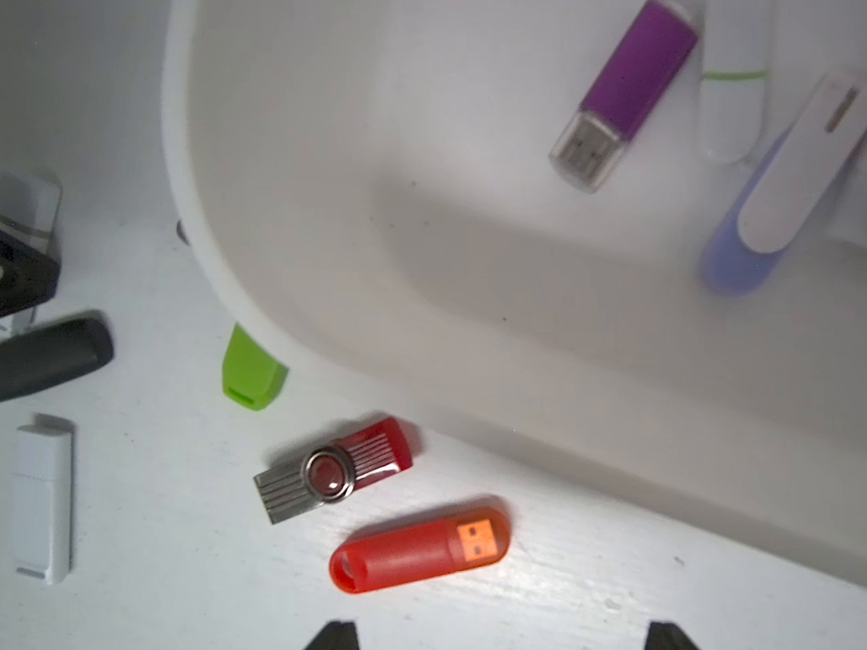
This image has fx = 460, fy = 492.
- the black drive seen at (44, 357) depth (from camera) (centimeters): 16.2
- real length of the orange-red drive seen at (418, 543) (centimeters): 6.4
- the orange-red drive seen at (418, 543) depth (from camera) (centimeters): 14.9
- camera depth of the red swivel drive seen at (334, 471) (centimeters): 14.7
